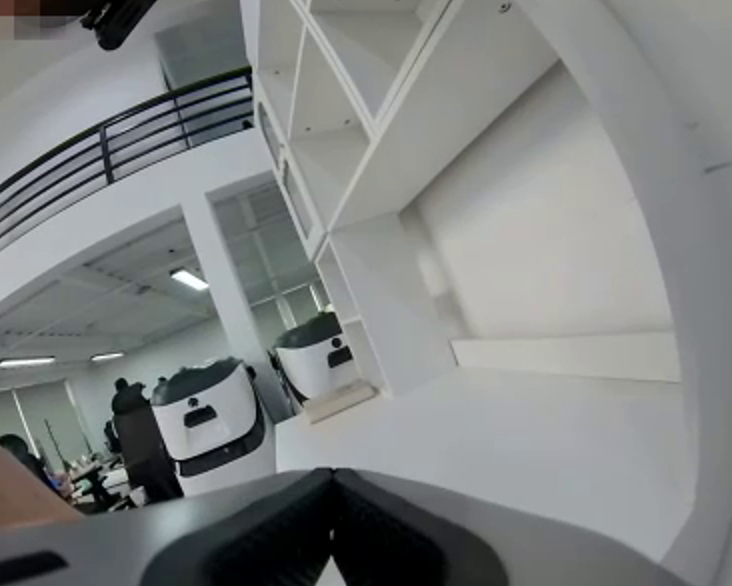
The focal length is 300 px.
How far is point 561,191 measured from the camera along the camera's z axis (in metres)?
0.48

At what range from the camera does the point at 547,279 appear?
0.57 metres

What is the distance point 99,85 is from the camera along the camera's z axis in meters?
2.27

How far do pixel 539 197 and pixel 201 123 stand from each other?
117.08 inches

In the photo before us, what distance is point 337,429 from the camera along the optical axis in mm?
739

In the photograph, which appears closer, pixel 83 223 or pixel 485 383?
pixel 485 383

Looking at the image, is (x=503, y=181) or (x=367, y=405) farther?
(x=367, y=405)

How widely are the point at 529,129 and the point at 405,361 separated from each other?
24.53 inches

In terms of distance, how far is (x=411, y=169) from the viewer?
615 millimetres

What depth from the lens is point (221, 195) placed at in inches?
89.14

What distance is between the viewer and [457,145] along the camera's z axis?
1.885 ft

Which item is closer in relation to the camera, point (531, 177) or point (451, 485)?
point (451, 485)

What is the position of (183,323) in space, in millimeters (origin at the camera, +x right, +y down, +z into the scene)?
(-2916, 438, 4296)

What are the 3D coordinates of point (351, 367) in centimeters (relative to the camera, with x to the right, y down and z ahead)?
(-7.5, 37.9, 151.3)

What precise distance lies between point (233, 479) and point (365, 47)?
5.455ft

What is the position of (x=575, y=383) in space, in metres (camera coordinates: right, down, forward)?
(0.387, 0.156, 0.487)

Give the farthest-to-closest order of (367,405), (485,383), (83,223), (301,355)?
1. (83,223)
2. (301,355)
3. (367,405)
4. (485,383)

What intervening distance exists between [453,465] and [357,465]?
0.644 ft

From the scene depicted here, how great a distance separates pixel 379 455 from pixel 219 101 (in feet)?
10.59

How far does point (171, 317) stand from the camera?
165.47 inches

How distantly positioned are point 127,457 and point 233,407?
1.00 meters

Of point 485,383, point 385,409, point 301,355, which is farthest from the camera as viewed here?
point 301,355

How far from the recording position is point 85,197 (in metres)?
1.95
